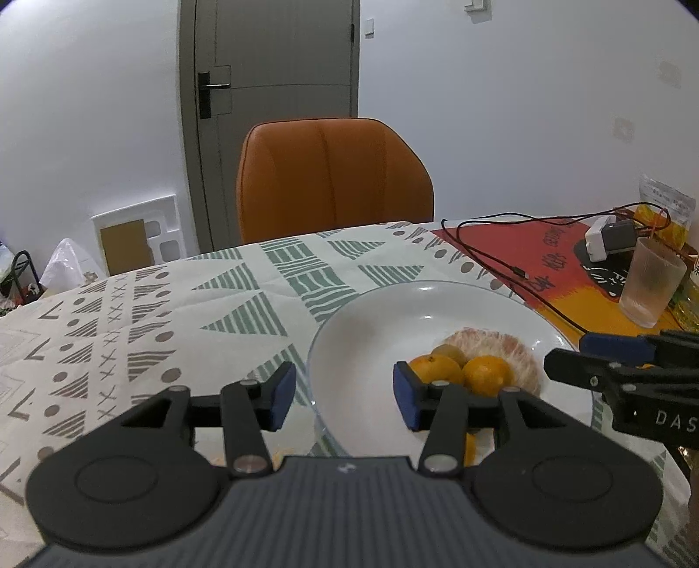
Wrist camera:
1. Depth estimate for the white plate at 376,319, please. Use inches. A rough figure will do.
10 in
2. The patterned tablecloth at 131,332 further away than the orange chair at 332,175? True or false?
false
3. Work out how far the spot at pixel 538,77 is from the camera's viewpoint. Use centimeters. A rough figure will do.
61 cm
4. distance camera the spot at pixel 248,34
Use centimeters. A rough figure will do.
110 cm
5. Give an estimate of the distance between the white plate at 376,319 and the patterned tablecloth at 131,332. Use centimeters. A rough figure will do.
24 cm
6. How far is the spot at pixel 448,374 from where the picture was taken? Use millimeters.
200 mm
